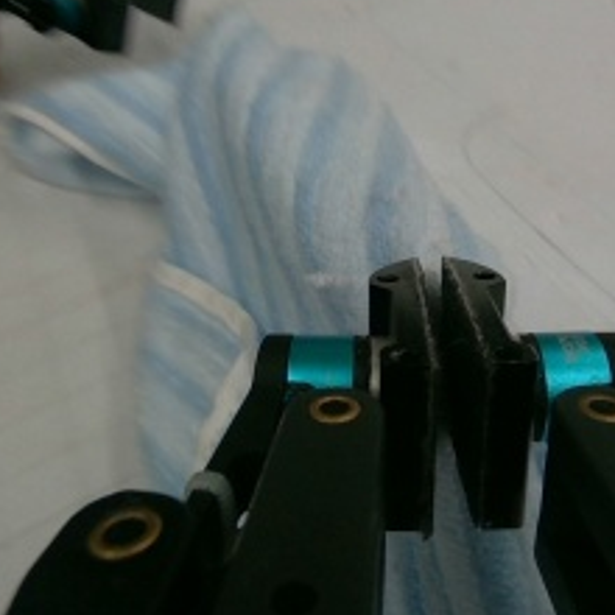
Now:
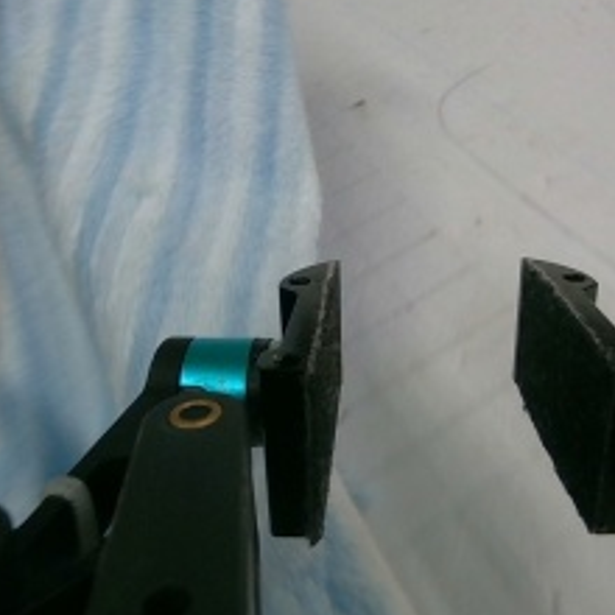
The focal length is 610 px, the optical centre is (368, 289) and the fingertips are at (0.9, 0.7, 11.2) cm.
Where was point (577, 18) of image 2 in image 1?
[593, 67]
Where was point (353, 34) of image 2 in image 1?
[387, 63]
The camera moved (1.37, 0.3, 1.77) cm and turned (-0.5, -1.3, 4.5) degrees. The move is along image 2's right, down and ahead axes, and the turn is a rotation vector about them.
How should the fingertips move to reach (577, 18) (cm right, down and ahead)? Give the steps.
Match in image 1: (593, 67)
Lens distortion: small
Without the rotation = (593, 67) rotated by (0.5, 1.3, -4.5) degrees = (591, 41)
Shift in y = 41 - 18 = 23 px
Pixels from centre = 41 - 289 = -248 px
Depth = (focal length * move down - pixels from centre * move ahead) / shift = (610 * 0.3 - (-248) * 1.77) / 23 = (183 - (-438.96)) / 23 = 621.96 / 23 = 27.0 cm
Right of the camera = (x - centre x) * depth / focal length = (577 - 368) * 27.0 / 610 = 9.3 cm
Down from the camera = (y - centre y) * depth / focal length = (18 - 289) * 27.0 / 610 = -12.0 cm
From the fingertips = (right, down, depth) - fingertips = (9.3, -12.0, 27.0) - (0.9, 0.7, 11.2) = (8.4, -12.7, 15.8) cm
Between the fingers? no
